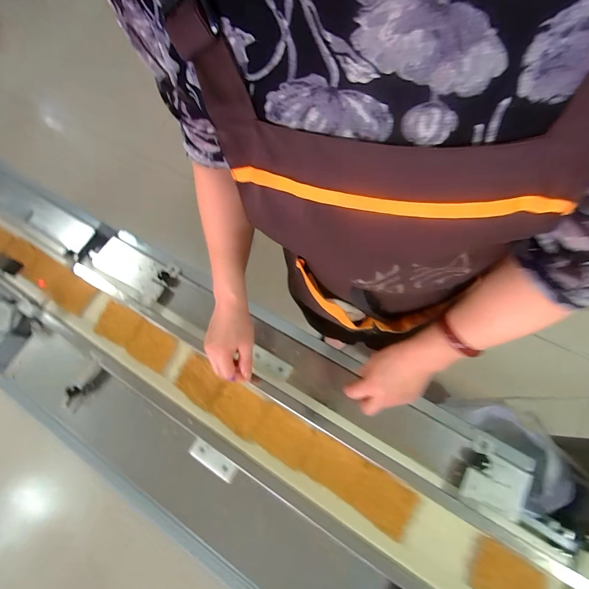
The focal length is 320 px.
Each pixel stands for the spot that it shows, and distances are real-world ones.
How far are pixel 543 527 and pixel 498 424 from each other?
32.4cm

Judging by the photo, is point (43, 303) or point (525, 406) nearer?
point (43, 303)

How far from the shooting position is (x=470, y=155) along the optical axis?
177mm

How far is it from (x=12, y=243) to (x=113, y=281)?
30.2 centimetres

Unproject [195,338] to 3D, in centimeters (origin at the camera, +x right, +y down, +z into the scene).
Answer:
(-19.2, 8.4, 61.6)

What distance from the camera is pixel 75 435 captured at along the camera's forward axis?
1.897 feet

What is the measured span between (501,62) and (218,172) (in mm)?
359

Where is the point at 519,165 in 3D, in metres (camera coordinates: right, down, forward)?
(0.123, -0.070, 0.174)

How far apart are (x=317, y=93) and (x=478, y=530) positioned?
0.589 metres

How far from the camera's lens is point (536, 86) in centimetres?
14.8

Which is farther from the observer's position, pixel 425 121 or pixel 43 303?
pixel 43 303

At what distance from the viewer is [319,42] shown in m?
0.168

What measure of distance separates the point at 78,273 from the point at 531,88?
0.769 metres

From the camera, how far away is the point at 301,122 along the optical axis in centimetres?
20.6

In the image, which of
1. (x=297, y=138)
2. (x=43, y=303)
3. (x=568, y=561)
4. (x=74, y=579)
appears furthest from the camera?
(x=74, y=579)

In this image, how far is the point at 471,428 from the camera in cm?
51.6

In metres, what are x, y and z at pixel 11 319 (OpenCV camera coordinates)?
(-0.592, 0.053, 0.665)

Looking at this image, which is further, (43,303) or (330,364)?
(43,303)

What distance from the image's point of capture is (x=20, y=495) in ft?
5.338

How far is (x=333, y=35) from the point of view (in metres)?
0.162

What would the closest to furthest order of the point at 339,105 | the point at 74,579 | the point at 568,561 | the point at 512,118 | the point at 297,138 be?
the point at 512,118
the point at 339,105
the point at 297,138
the point at 568,561
the point at 74,579

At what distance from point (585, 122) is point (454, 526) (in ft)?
1.757

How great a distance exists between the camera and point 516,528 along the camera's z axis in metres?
0.454
